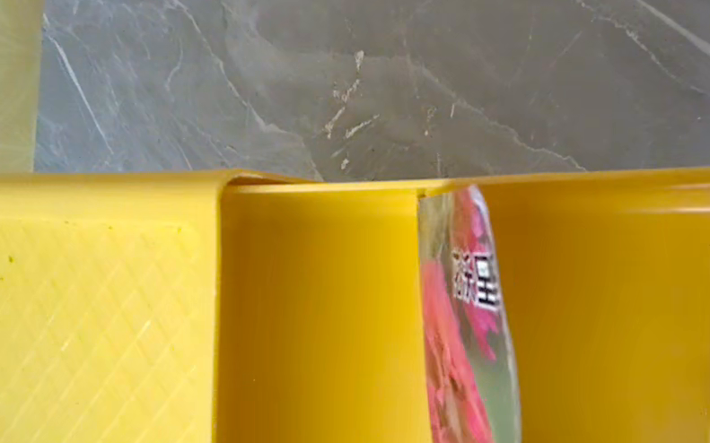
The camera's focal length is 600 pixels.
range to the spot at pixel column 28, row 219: 23 cm.
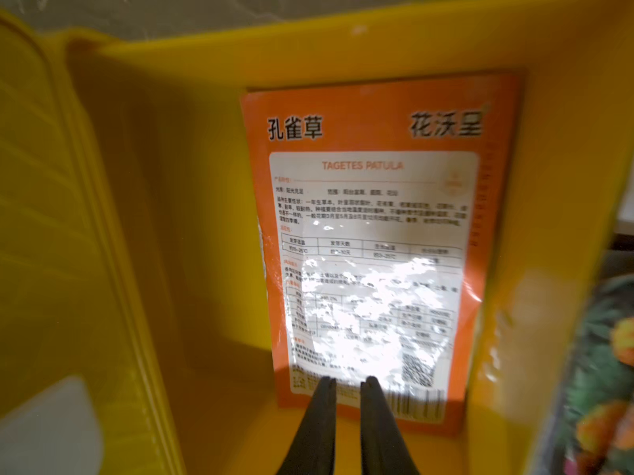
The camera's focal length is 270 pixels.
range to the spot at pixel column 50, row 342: 8 cm.
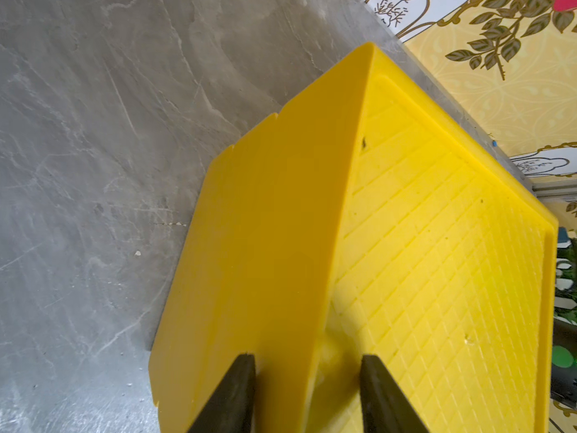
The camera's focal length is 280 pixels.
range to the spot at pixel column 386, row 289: 10 cm.
